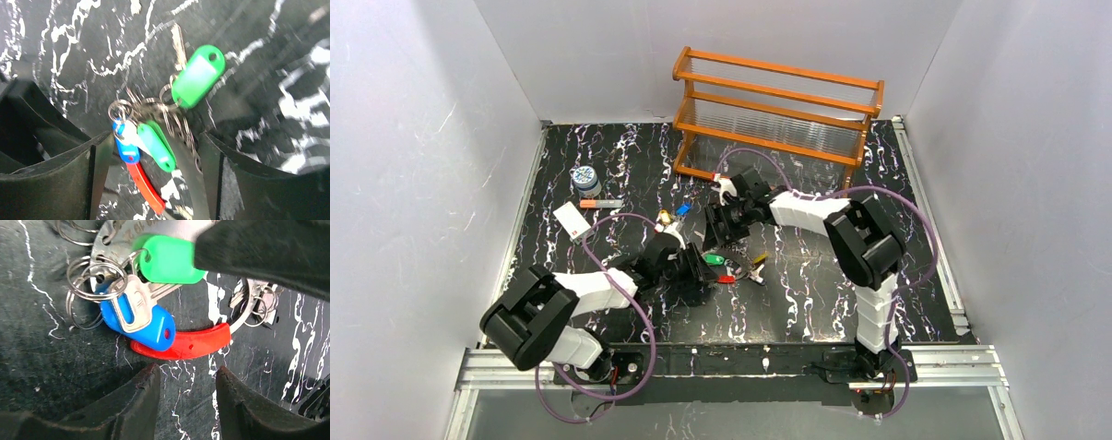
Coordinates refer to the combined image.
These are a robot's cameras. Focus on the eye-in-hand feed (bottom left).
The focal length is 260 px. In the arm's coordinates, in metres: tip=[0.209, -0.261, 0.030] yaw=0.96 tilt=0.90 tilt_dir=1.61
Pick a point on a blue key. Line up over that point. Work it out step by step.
Blue key: at (154, 327)
Where the gripper would land: (177, 365)
Error right in the image: about -0.022 m
Error up in the image: about 0.032 m
Image right, in the arm's axes = (cos(yaw), sin(yaw)) = (cos(0.96), sin(0.96)) = (0.574, 0.819)
Image up, in the arm's axes = (-sin(yaw), cos(yaw)) = (-0.819, 0.574)
Move = error right * image right + error up * image up = -0.022 * (0.574, 0.819) + 0.032 * (-0.819, 0.574) = (-0.039, 0.000) m
New position = tip + move = (0.209, -0.261) + (-0.039, 0.000) = (0.170, -0.261) m
Distance to move = sqrt((-0.039)^2 + 0.000^2) = 0.039 m
Lined up before moving (within 0.02 m)? 0.039 >= 0.02, so no
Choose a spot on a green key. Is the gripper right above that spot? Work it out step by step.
Green key: at (169, 259)
Where the gripper would land: (177, 365)
Error right in the image: about -0.009 m
Error up in the image: about 0.062 m
Image right, in the arm's axes = (cos(yaw), sin(yaw)) = (cos(0.96), sin(0.96)) = (0.574, 0.819)
Image up, in the arm's axes = (-sin(yaw), cos(yaw)) = (-0.819, 0.574)
Move = error right * image right + error up * image up = -0.009 * (0.574, 0.819) + 0.062 * (-0.819, 0.574) = (-0.056, 0.028) m
New position = tip + move = (0.209, -0.261) + (-0.056, 0.028) = (0.153, -0.233) m
Distance to move = sqrt((-0.056)^2 + 0.028^2) = 0.063 m
Lined up (within 0.02 m)? 0.063 >= 0.02, so no
